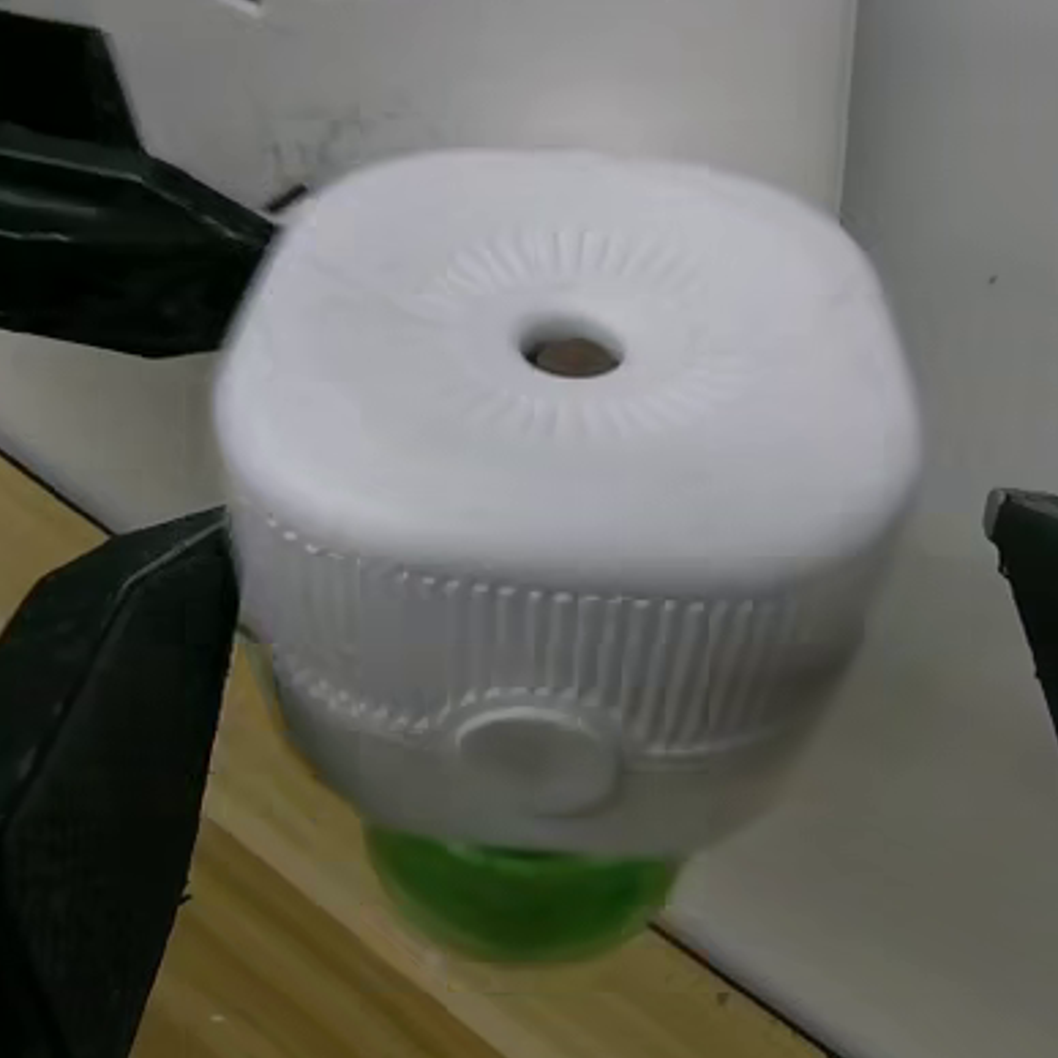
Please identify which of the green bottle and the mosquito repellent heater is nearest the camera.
the mosquito repellent heater
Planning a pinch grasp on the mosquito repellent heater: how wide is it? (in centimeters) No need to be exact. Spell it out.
five centimetres
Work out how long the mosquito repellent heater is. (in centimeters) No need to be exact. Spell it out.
eight centimetres
